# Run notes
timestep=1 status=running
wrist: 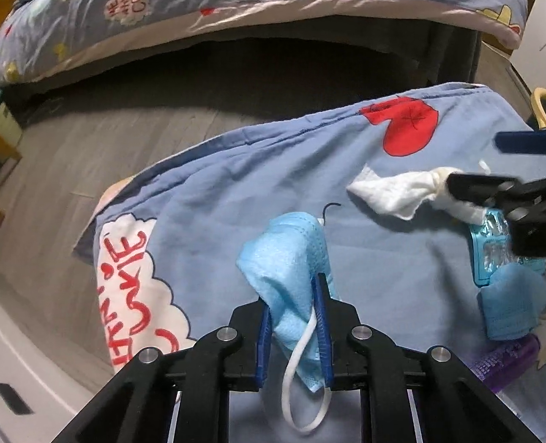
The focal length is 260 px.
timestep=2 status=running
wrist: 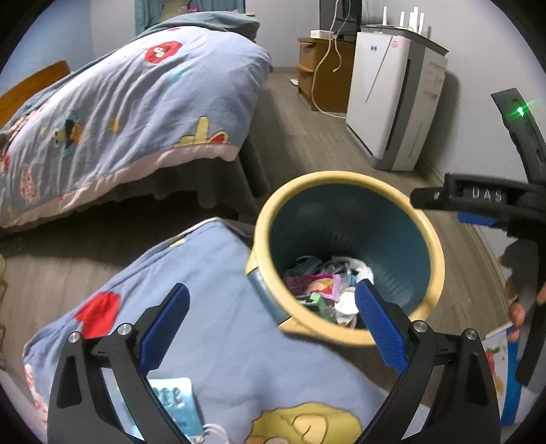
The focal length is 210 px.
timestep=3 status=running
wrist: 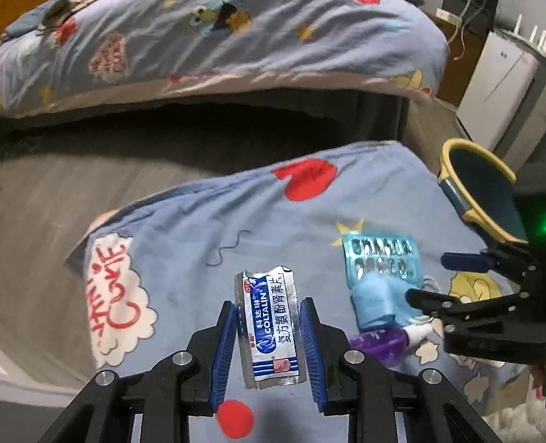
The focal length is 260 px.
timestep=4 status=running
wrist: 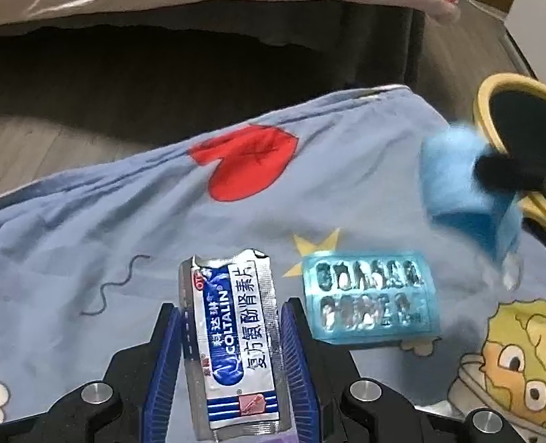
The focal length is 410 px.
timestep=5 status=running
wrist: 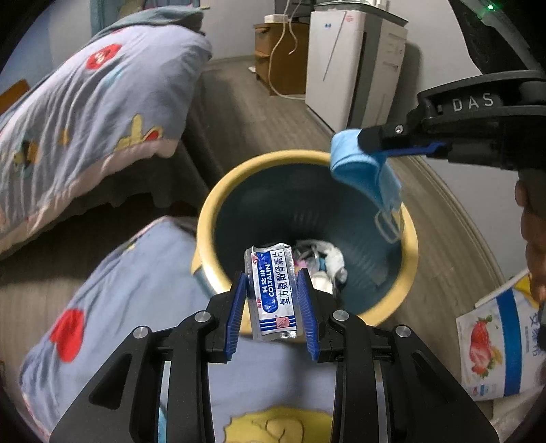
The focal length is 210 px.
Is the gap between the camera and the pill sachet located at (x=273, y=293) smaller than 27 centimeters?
Yes.
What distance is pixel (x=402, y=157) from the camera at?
Around 74.2 centimeters.
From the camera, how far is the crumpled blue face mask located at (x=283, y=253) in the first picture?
Around 10.6 centimeters.
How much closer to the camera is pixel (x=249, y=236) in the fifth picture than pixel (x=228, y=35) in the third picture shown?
12.0 centimeters.
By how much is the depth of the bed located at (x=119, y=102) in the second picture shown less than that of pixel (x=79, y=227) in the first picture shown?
20.4 centimeters.
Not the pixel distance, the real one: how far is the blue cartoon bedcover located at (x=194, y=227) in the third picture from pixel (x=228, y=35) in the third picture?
Around 46.8 centimeters.
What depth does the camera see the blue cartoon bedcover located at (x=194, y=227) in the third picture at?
Around 28.5 centimeters.
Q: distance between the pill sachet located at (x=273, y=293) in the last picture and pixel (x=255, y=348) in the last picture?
Around 9.5 centimeters.
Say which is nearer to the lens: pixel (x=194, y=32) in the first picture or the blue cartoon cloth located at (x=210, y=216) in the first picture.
The blue cartoon cloth located at (x=210, y=216) in the first picture.
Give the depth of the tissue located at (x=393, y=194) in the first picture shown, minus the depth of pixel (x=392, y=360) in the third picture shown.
-5.0 centimeters.
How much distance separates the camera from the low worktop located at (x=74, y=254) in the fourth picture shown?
Around 25.7 centimeters.
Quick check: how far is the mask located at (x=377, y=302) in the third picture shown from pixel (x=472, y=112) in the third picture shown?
Around 117.7 centimeters.
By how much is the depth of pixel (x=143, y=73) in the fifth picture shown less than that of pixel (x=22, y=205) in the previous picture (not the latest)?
8.2 centimeters.
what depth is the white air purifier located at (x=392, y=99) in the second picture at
Around 55.1 centimeters.
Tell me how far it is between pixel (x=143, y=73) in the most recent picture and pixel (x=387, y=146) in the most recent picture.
Around 29.6 centimeters.
